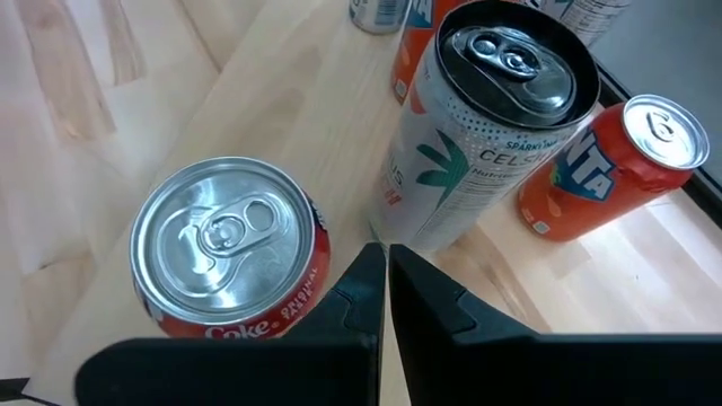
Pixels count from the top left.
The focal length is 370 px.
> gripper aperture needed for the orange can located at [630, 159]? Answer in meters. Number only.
0.063
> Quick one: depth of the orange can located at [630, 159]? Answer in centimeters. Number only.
21.7
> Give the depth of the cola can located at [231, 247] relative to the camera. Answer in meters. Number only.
0.111
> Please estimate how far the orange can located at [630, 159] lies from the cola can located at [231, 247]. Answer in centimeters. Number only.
23.0
